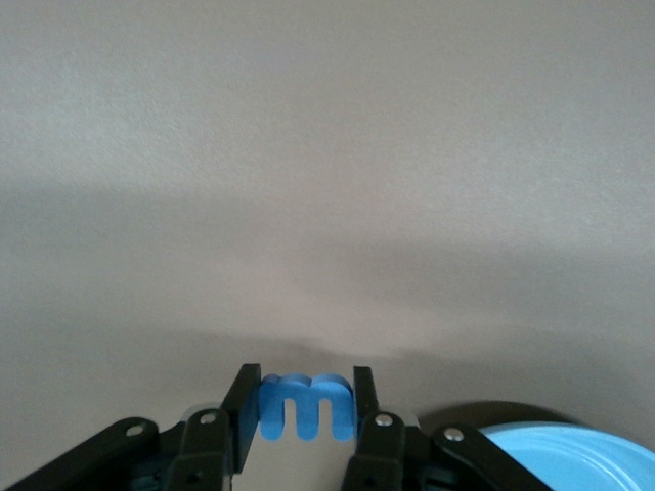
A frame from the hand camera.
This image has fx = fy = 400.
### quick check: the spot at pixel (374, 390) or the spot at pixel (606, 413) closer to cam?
The spot at pixel (374, 390).

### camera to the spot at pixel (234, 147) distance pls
0.187 meters.

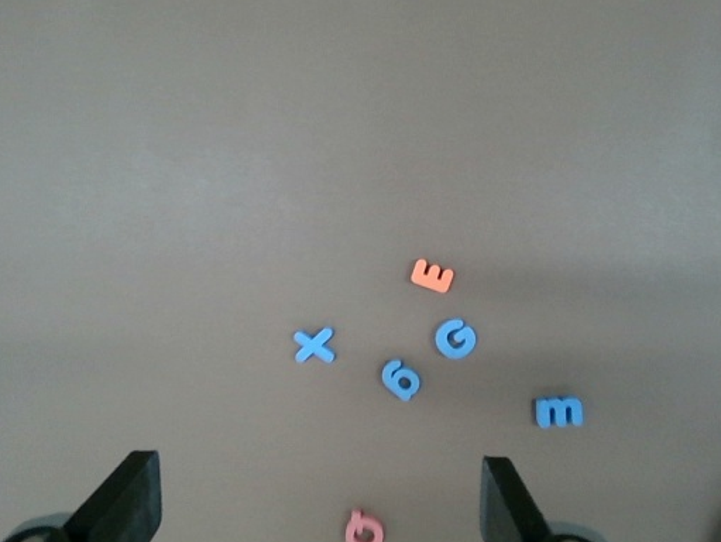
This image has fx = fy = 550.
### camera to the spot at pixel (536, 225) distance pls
0.458 meters.

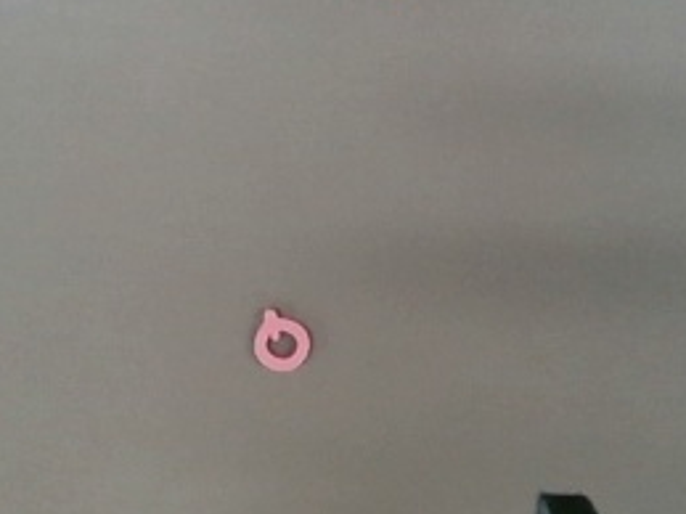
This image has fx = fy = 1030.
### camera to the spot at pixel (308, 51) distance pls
0.579 meters.

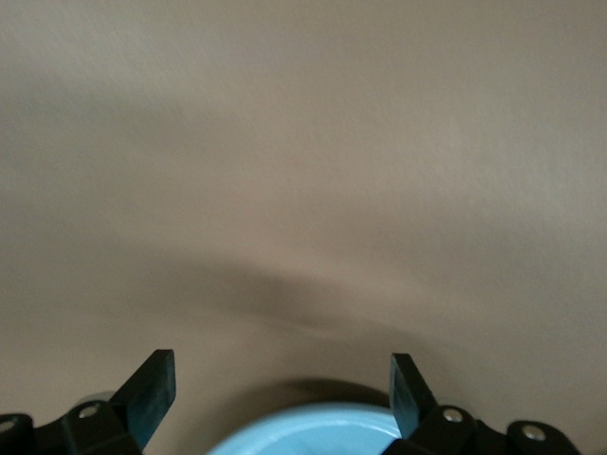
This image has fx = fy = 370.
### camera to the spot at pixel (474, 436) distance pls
0.098 meters.

